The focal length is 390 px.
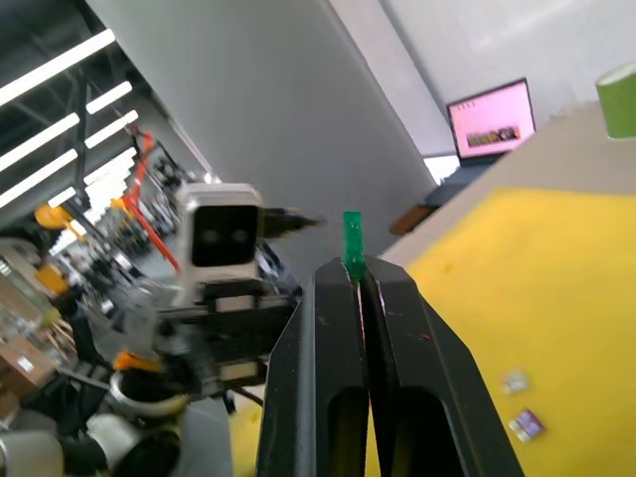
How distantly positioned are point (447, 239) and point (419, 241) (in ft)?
0.29

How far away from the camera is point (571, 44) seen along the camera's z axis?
1.06 m

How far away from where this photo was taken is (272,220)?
0.808 feet

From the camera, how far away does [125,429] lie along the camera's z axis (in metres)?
0.33

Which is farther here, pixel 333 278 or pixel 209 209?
pixel 209 209

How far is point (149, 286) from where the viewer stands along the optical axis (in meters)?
0.31

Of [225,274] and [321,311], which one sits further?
[225,274]

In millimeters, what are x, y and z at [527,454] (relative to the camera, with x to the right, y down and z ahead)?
(140, 144, 261)

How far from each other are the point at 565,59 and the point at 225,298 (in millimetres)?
1291

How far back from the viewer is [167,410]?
1.106 feet

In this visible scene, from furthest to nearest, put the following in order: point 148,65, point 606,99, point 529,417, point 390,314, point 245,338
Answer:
point 148,65 → point 606,99 → point 529,417 → point 245,338 → point 390,314

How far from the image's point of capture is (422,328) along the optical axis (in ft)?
0.22

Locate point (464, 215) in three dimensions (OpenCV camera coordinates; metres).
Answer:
(0.232, -0.038, 0.623)

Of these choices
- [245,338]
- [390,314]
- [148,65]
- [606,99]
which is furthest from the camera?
[148,65]

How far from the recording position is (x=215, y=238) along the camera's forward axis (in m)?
0.22

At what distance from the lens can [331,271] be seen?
0.08 m

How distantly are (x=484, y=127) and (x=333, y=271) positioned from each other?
134.8 cm

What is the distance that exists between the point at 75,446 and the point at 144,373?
0.07 meters

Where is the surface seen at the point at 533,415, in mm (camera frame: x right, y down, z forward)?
(152, 125, 277)

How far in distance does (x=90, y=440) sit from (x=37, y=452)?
4.2 cm

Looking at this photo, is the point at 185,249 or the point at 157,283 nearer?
the point at 185,249

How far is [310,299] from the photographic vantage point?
74 millimetres
